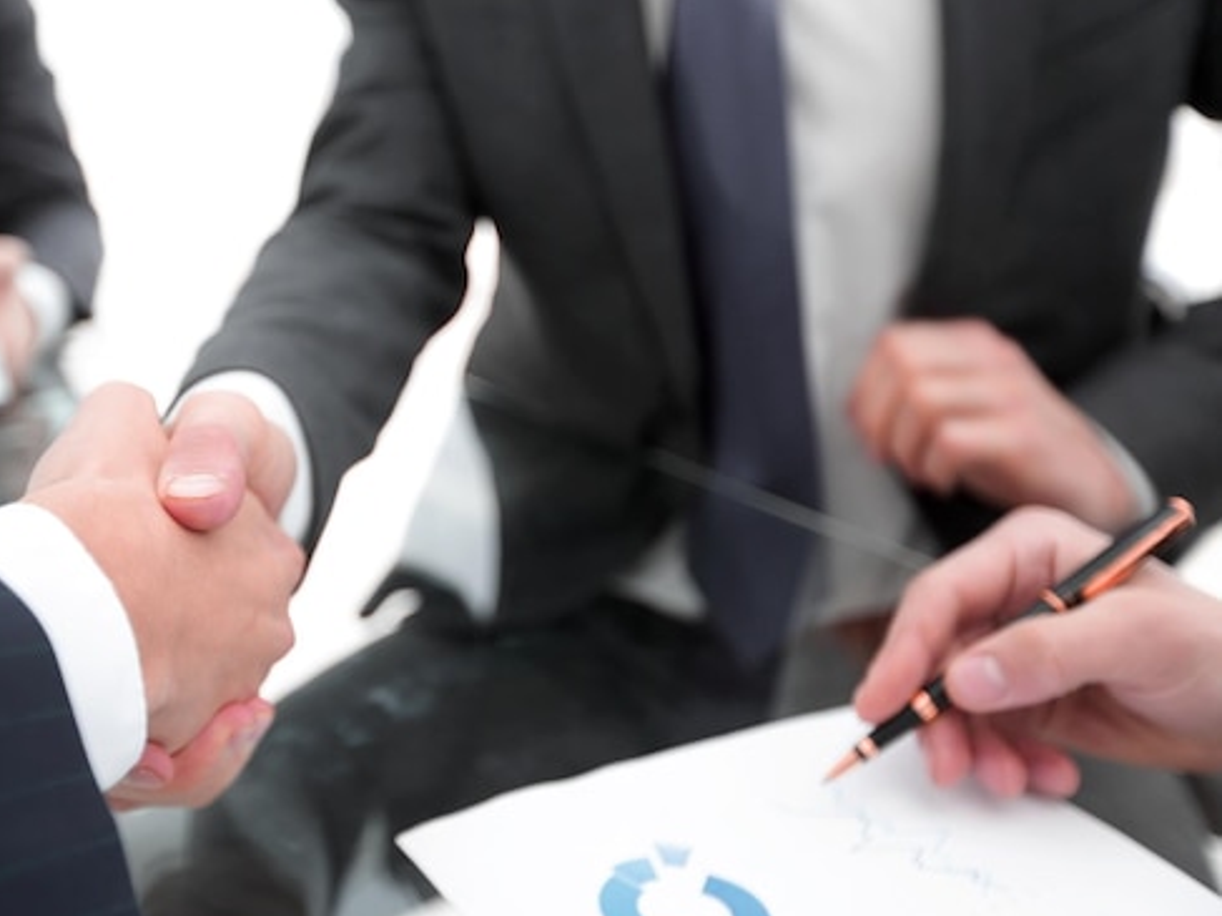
In terms of distance to the camera, which is greater: the white shirt cuff at (x=66, y=623) or the spot at (x=450, y=691)?

The spot at (x=450, y=691).

Find the distance between the pen at (x=1045, y=603) and the camera.

Around 55 cm.

Camera-to-spot at (x=174, y=458) range?

Around 58 cm.

Could you tell me how far apart the white shirt cuff at (x=66, y=623) and the pen at (x=1045, y=603) really are?

Around 27 cm.

What's the distance between the spot at (x=703, y=759) and the spot at (x=927, y=703)?

Around 7 cm.

